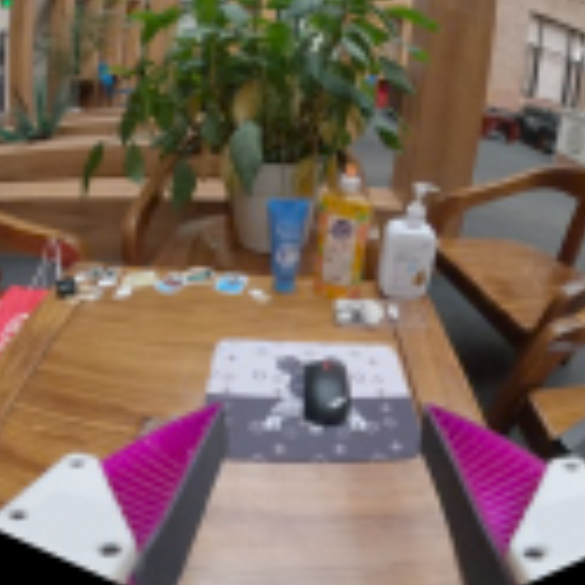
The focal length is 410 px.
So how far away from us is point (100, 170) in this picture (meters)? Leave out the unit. 2.08
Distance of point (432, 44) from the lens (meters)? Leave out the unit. 1.37
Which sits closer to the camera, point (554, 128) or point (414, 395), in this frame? point (414, 395)
